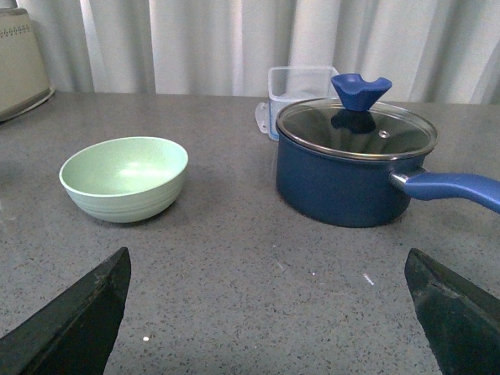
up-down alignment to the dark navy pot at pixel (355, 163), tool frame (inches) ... down 3
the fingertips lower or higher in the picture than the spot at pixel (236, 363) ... higher
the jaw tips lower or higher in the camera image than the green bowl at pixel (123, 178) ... lower
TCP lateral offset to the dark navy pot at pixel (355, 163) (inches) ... right 4
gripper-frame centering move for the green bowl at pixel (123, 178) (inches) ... left 6, down 5
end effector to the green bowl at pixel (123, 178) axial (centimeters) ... 29
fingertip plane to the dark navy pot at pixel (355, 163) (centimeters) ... 20
